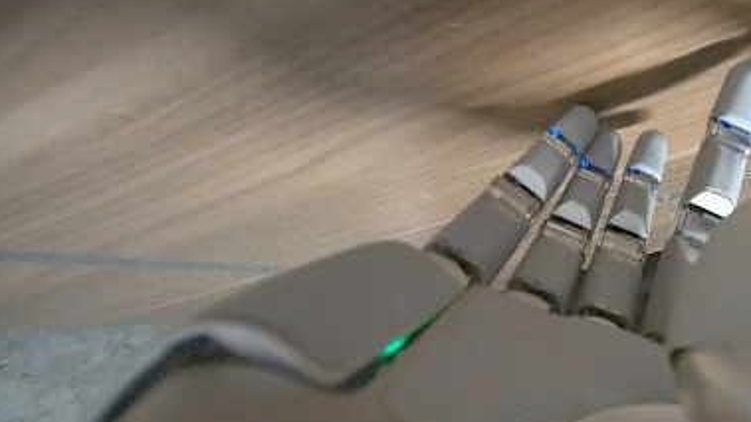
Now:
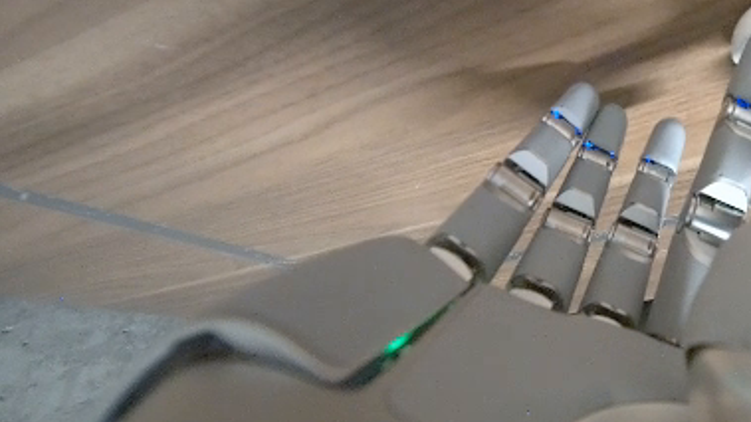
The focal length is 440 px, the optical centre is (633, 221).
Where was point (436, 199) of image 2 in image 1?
[445, 203]
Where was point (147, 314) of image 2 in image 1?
[145, 325]
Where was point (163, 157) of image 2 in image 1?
[139, 205]
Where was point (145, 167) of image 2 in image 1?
[120, 215]
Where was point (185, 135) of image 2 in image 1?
[161, 185]
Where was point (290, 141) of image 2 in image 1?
[282, 176]
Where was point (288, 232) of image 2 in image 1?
[287, 248]
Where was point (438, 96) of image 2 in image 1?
[449, 118]
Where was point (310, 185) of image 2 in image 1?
[307, 208]
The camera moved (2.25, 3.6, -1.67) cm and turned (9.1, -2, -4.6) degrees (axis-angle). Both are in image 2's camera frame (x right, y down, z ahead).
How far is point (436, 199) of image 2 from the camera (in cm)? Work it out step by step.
Same point in image 1: (445, 203)
Lens distortion: small
Corrected for the turn = (445, 203) rotated by (-9.1, 2, 4.6) degrees = (462, 259)
Shift in y = 259 − 199 = 60 px
Pixels from centre = 259 − 221 = 38 px
Depth = (focal length × move down − pixels from centre × move ahead) ÷ shift = (440 × 3.6 − 38 × (-1.67)) ÷ 60 = (1584 − (-63.46)) ÷ 60 = 1647.46 ÷ 60 = 27.5 cm
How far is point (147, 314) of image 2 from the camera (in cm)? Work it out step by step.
Same point in image 1: (145, 325)
Lens distortion: small, but non-square pixels can throw off triangulation
Depth by eye ≈ 43.5 cm
